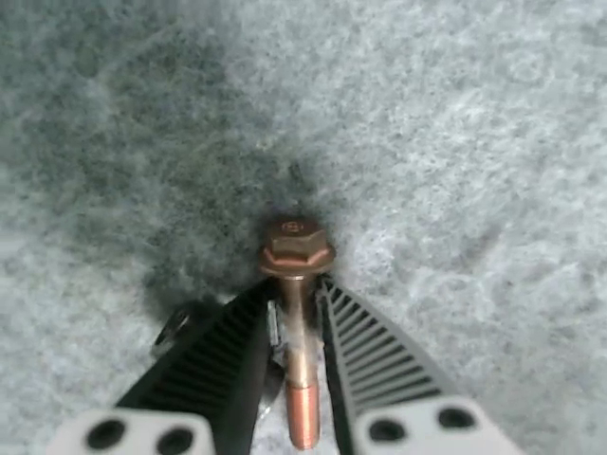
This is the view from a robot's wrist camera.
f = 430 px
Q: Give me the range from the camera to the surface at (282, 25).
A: 97 millimeters
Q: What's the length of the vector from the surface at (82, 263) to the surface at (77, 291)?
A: 9 millimeters
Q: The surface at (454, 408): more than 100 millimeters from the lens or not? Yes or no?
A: No
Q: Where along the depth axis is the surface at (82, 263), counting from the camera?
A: 115 millimeters
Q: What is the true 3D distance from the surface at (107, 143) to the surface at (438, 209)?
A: 85 millimeters
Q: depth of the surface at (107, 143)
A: 104 millimeters
